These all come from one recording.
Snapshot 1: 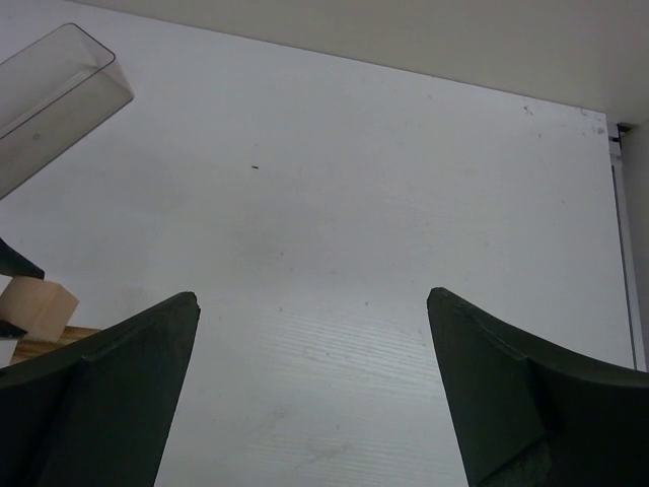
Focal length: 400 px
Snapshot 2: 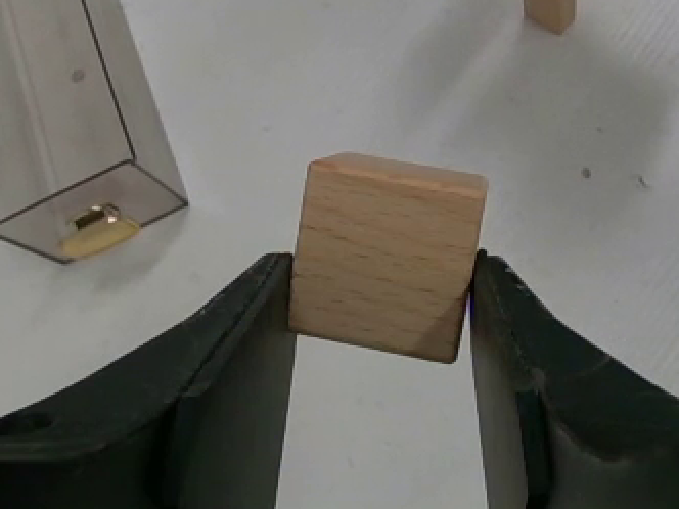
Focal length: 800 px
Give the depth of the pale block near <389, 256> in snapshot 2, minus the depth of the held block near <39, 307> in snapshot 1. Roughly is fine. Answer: -4 inches
